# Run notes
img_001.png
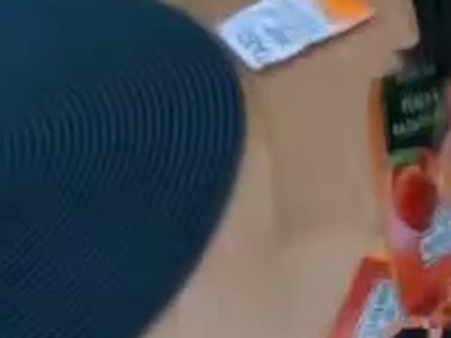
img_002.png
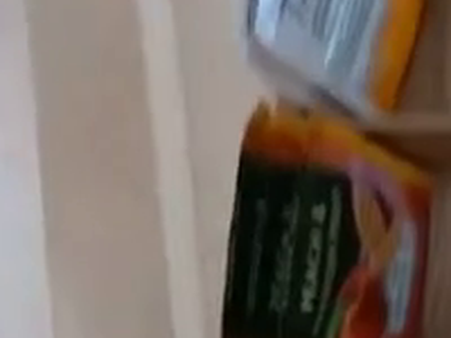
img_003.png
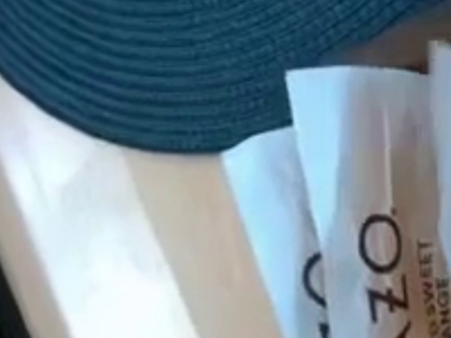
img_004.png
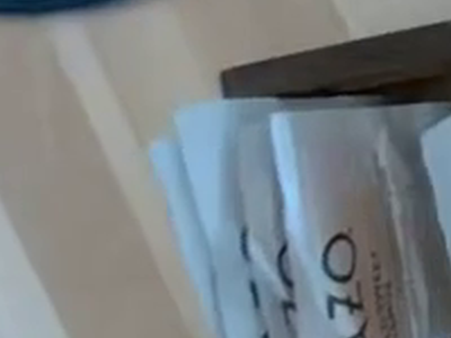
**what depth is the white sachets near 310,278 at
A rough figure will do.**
About 14 centimetres

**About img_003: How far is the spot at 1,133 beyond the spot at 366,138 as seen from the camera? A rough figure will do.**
About 23 centimetres

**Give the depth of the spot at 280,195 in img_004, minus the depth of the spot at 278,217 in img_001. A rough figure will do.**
-20 centimetres

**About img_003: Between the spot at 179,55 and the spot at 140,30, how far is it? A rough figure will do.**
About 2 centimetres

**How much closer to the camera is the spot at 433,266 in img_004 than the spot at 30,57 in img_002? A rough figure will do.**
16 centimetres

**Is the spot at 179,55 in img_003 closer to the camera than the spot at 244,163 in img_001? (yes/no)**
Yes

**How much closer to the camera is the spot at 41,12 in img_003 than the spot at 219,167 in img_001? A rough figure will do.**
7 centimetres

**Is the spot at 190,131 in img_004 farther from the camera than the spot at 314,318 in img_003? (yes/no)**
Yes

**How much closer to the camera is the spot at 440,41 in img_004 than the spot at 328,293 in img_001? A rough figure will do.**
16 centimetres

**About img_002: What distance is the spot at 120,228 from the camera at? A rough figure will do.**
About 28 centimetres

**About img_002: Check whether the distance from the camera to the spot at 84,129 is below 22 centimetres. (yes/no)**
No

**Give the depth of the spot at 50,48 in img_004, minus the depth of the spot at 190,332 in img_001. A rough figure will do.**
-5 centimetres

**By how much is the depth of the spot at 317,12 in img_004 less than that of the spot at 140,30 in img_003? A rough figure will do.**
5 centimetres

